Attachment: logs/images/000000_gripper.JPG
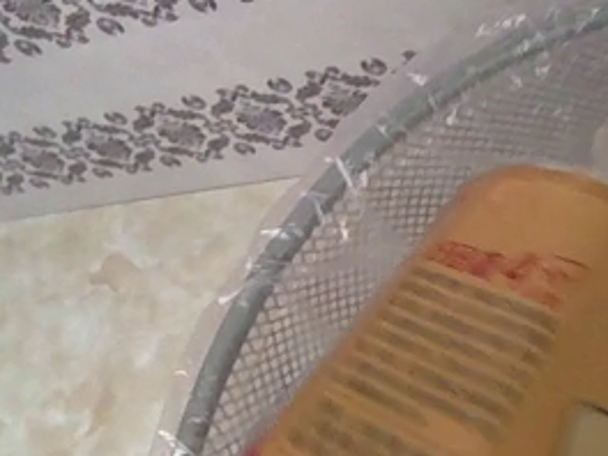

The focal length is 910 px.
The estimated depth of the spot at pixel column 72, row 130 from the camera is 60.2 cm.
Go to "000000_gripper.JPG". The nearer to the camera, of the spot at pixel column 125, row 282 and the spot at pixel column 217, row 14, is the spot at pixel column 217, row 14.
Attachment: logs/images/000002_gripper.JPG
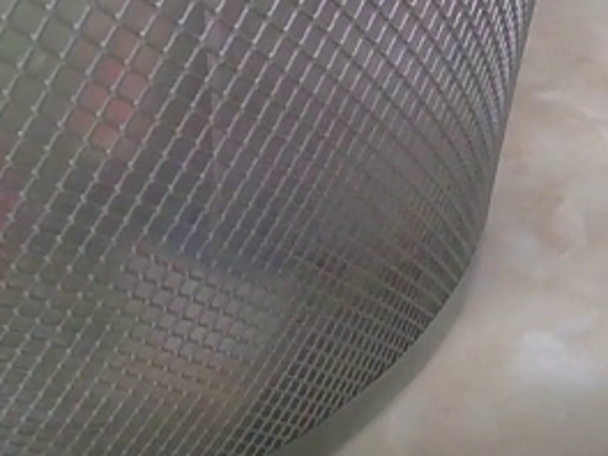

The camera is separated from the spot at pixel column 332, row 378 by 17.4 cm.
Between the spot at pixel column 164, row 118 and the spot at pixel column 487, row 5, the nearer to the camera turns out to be the spot at pixel column 164, row 118.
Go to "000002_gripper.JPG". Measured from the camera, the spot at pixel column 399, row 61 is 12.1 cm away.
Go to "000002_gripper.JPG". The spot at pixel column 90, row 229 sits 11.5 cm from the camera.
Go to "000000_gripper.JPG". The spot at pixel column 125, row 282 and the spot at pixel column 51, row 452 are 12.3 cm apart.
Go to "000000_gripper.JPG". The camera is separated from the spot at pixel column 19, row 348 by 68.1 cm.
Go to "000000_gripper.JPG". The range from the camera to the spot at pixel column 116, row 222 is 68.5 cm.
